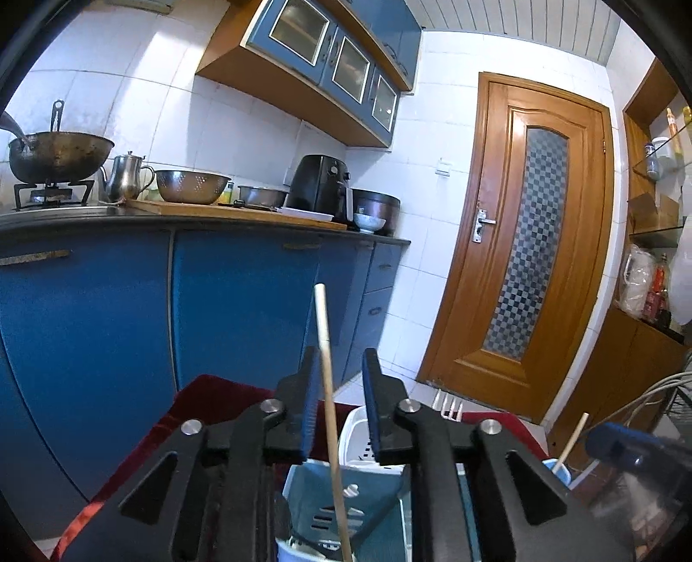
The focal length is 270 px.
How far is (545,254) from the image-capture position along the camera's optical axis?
3.560ft

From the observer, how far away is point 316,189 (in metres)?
1.020

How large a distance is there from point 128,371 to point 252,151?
100.0 centimetres

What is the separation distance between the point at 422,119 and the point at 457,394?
165.3 cm

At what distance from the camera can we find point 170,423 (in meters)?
0.248

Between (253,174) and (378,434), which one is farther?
(253,174)

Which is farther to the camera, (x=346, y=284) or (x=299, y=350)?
(x=346, y=284)

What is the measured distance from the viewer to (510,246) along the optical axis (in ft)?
3.864

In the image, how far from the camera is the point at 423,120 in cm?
130.5

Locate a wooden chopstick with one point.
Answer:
(329, 389)

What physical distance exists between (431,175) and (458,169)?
0.535 ft

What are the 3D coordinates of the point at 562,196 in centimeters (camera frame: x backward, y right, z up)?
(-98.4, 114.7, 48.3)

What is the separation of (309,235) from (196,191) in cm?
34.0

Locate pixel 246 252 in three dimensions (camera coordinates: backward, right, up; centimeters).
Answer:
(-56.3, -22.1, 8.0)

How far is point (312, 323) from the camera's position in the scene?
35.17 inches

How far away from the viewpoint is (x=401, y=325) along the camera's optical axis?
1.546m

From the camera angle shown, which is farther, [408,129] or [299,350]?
[408,129]

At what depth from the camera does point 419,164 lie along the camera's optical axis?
53.83 inches
